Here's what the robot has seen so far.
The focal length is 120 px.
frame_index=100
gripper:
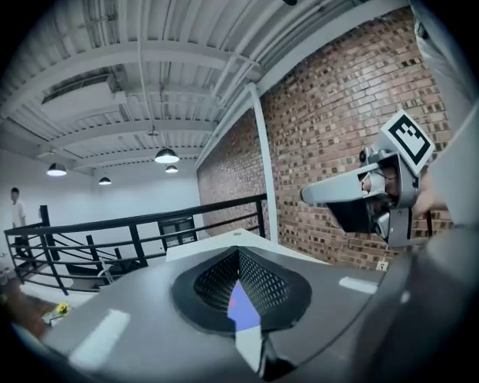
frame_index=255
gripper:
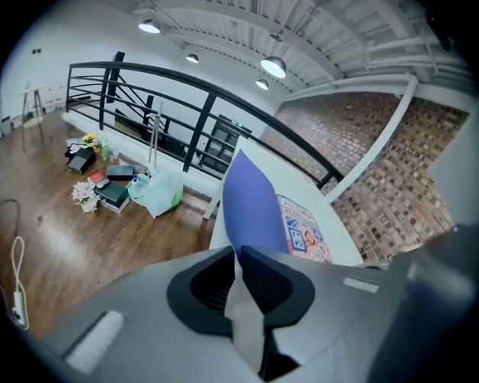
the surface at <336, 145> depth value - 4.3 feet
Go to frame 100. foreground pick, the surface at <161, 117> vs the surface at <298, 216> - the surface at <298, 216>
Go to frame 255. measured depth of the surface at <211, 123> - 17.6 feet
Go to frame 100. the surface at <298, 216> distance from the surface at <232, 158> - 5.7 feet
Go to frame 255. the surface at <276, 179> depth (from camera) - 1.3 feet
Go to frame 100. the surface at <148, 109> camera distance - 4.5 feet
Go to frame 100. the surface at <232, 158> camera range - 7.8 feet
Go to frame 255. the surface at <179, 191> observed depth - 3.1 feet
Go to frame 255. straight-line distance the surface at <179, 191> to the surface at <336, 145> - 6.8 feet
